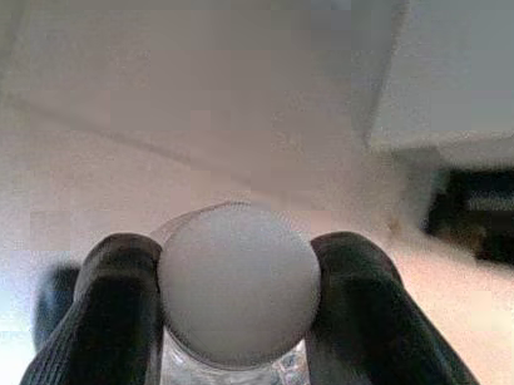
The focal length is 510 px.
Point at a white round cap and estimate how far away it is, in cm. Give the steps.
Pixel: (238, 277)
Edges: (226, 204), (255, 364)
Size in the image = √((255 - 226)² + (364 - 204)²) = 163 px
Real size ≈ 2.9 cm
Distance from the camera = focal length × real size / size in the image = 510 × 2.9 / 163 = 9.1 cm
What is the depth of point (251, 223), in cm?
9.1
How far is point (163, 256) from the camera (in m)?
0.090
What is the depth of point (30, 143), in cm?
59.3
